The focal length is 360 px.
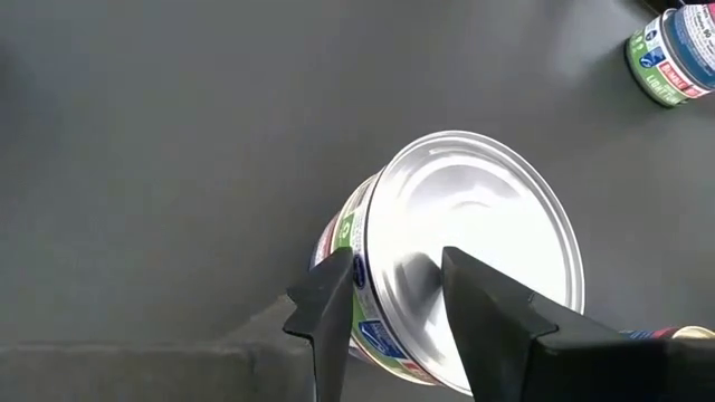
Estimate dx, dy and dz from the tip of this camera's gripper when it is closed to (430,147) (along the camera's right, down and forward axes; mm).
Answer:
(13, -38, 10)

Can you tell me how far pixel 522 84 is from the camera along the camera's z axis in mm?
267

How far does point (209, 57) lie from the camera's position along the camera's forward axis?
0.576ft

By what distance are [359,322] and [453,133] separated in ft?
0.229

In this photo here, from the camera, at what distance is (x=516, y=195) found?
5.20 inches

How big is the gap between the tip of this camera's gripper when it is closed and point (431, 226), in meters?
0.018

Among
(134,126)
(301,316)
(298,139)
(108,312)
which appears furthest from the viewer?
(298,139)

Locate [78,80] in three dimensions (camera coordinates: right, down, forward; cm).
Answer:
(-11.8, -5.2, 15.0)

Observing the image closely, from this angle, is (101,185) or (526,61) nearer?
(101,185)

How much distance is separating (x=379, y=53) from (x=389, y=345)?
178 mm

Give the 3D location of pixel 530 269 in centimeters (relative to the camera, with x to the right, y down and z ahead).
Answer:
(5.9, 2.2, 12.4)

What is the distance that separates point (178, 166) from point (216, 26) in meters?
0.079

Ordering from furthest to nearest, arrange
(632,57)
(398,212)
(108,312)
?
(632,57) → (108,312) → (398,212)

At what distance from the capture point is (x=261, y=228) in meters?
0.162

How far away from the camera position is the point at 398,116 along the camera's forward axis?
0.695ft

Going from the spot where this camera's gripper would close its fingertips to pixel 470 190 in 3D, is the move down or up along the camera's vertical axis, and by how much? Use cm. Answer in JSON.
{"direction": "up", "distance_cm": 2.4}

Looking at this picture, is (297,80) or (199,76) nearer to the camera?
(199,76)

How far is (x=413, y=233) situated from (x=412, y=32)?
0.177 metres

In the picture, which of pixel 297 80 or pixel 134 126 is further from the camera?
pixel 297 80

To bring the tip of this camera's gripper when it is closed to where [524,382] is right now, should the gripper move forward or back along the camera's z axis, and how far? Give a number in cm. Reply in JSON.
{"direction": "back", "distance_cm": 4.8}

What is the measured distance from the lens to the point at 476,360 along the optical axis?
0.265ft

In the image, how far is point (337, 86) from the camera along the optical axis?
0.659 ft

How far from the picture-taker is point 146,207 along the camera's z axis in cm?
14.6

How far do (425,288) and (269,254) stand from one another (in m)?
0.080

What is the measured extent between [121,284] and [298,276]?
0.224ft

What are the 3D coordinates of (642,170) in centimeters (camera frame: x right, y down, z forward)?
(23.5, -2.9, 29.8)

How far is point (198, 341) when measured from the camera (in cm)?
14.0
